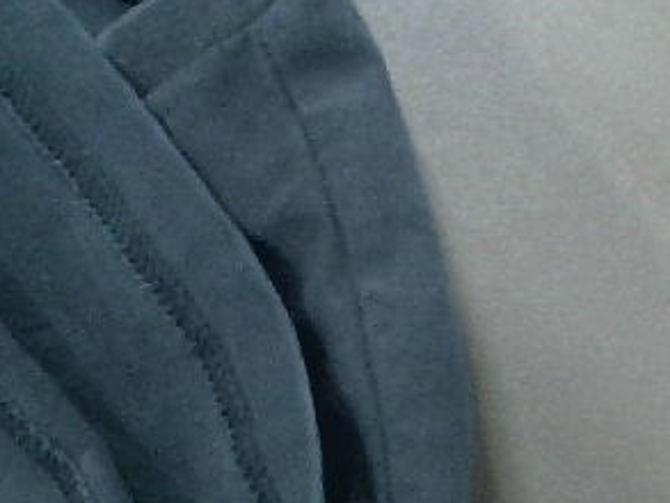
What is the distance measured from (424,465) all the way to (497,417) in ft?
0.05

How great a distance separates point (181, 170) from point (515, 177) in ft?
0.19

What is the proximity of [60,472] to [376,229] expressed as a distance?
7.2 centimetres

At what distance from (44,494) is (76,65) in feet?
0.26

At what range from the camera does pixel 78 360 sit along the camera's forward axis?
19.2cm

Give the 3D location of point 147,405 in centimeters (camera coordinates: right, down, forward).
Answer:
(-3.4, 2.8, 18.9)

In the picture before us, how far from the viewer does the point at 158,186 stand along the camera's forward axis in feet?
0.63

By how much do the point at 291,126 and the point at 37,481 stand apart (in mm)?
80

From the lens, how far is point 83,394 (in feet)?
0.63

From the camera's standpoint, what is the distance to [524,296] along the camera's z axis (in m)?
0.19

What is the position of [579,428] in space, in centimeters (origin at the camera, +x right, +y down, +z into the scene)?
(4.1, 3.0, 18.2)

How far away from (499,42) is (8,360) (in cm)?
10.6

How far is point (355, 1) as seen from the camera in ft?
0.66

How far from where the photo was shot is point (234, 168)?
0.20 metres

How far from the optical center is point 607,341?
184 millimetres

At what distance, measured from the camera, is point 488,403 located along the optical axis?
0.18 metres

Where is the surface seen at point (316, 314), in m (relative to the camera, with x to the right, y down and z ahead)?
(-0.003, 0.011, 0.187)

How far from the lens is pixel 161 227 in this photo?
192 mm
